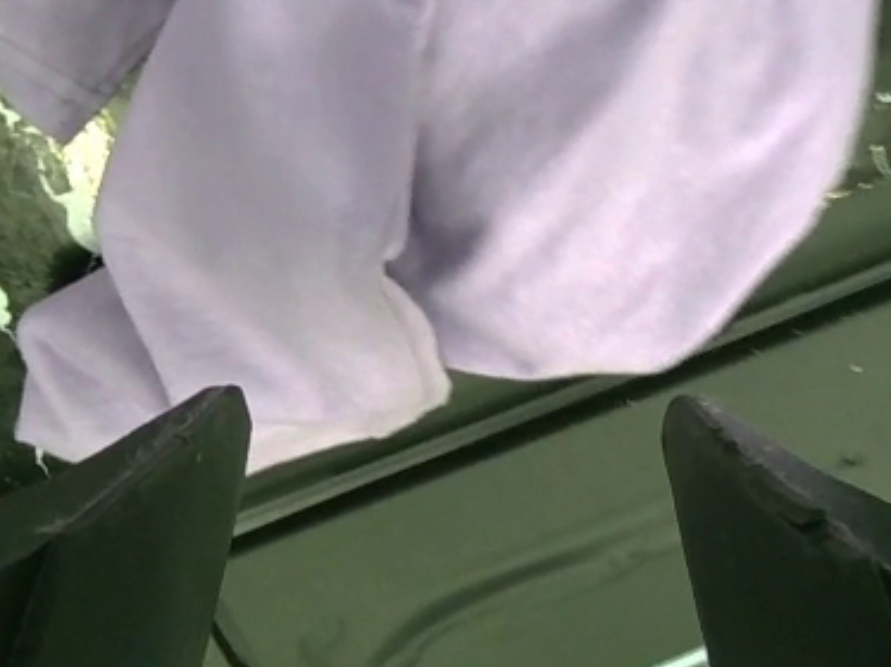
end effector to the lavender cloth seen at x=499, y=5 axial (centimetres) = 9.6
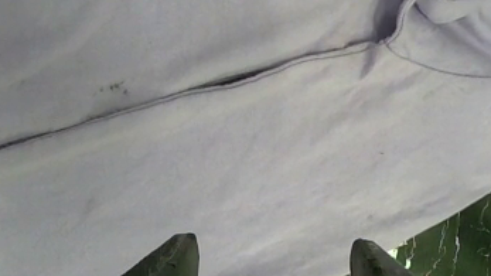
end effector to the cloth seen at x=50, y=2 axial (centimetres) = 10.0
